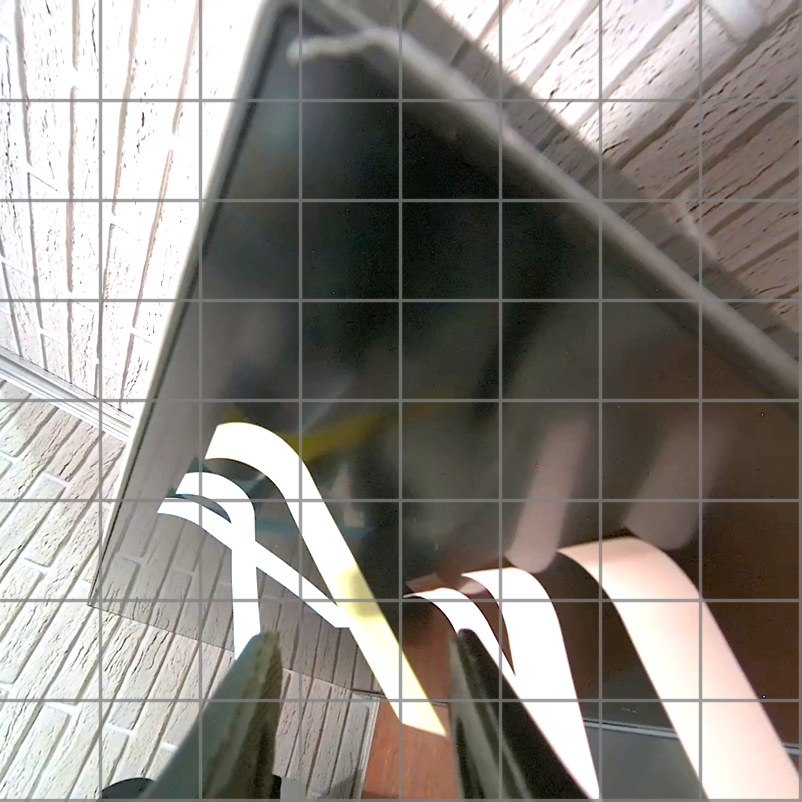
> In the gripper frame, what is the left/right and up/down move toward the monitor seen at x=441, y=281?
9 mm to the right, then 74 mm up.
